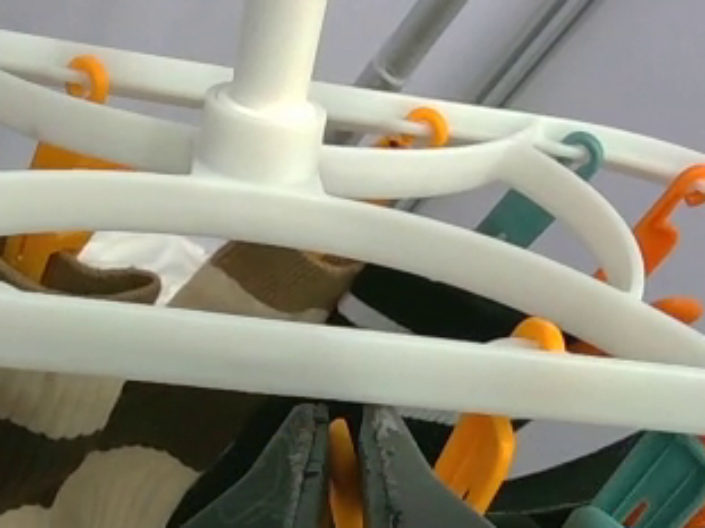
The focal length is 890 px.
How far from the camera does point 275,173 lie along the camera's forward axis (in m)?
0.163

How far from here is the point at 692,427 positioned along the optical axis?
0.141m

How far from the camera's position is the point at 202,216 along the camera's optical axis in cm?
14.9

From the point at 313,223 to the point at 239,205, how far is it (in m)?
0.013

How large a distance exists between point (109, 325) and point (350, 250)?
0.047m

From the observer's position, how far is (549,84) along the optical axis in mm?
848

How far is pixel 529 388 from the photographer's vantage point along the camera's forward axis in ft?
0.447

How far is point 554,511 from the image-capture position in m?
0.215

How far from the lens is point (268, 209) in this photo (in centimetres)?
15.2

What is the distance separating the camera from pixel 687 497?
0.171m

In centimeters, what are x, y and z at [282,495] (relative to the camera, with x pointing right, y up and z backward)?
(-0.8, -2.7, -10.1)

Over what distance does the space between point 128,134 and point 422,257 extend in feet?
0.215

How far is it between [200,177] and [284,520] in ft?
0.242

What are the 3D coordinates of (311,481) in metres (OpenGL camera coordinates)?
(-0.005, -0.027, -0.108)

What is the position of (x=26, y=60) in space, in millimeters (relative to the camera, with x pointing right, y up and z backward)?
(-75, 47, -204)

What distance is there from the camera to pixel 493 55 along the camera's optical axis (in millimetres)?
858

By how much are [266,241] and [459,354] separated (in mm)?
41
